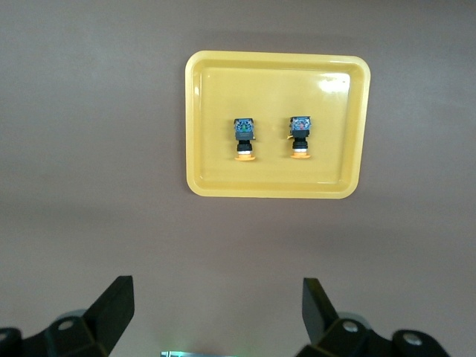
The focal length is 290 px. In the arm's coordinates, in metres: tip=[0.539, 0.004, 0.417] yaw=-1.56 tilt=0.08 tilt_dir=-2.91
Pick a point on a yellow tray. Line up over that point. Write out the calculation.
Yellow tray: at (270, 88)
Where the gripper would land: (228, 168)
Error right in the image: about 0.082 m
Error up in the image: about 0.152 m
Image right, in the arm's axes = (cos(yaw), sin(yaw)) = (cos(-1.56), sin(-1.56)) = (0.011, -1.000)
Image up, in the arm's axes = (-sin(yaw), cos(yaw)) = (1.000, 0.011)
Move = error right * image right + error up * image up = 0.082 * (0.011, -1.000) + 0.152 * (1.000, 0.011) = (0.153, -0.080) m
New position = tip + move = (0.539, 0.004) + (0.153, -0.080) = (0.692, -0.076) m
Distance to move = sqrt(0.153^2 + (-0.080)^2) = 0.173 m
Lined up before the move (within 0.02 m)? 0.173 >= 0.02, so no
